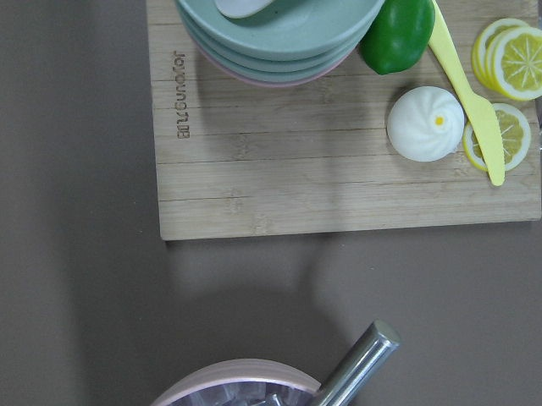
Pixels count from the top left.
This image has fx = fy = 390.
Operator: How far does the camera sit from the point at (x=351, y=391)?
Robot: 22.5 cm.
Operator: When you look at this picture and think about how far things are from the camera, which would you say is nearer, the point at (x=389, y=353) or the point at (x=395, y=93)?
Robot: the point at (x=389, y=353)
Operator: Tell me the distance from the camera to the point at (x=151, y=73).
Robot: Around 31.8 cm.
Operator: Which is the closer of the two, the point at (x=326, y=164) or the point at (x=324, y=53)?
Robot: The point at (x=324, y=53), I think.
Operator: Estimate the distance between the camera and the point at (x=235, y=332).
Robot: Approximately 35.0 cm.
